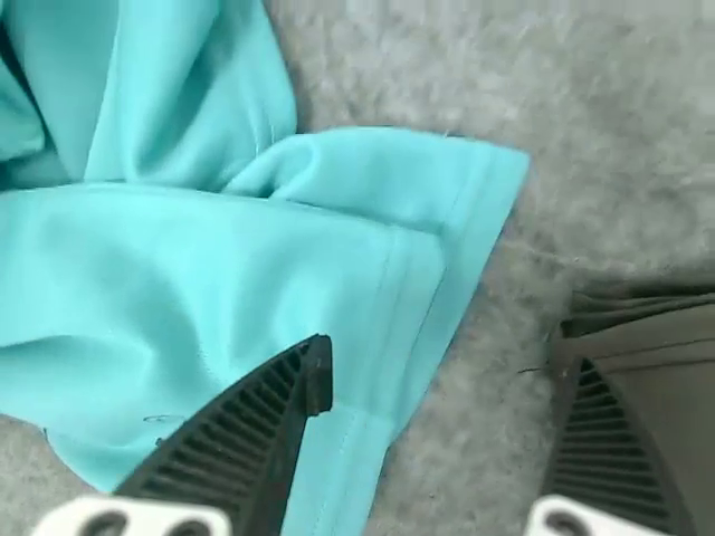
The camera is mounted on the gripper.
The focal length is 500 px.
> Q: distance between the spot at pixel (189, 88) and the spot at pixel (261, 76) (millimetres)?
About 23 mm.
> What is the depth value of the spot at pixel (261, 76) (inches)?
About 6.5 in.
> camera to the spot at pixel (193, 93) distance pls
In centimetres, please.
About 15.8 cm.
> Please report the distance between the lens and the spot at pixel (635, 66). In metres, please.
About 0.177 m.
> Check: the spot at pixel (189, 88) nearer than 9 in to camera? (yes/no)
Yes.
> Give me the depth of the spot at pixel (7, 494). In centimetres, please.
About 17.2 cm.
